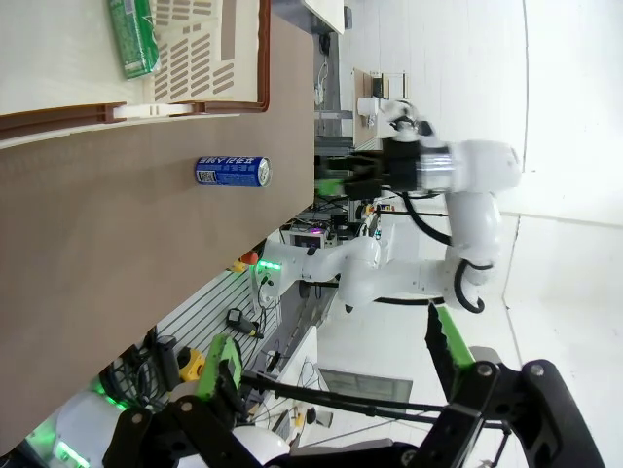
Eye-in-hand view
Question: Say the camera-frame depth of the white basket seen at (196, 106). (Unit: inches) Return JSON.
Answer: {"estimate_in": 10.7}

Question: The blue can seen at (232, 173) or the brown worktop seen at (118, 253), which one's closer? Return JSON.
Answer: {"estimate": "brown worktop"}

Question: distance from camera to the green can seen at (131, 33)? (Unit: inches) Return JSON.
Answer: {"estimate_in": 13.9}

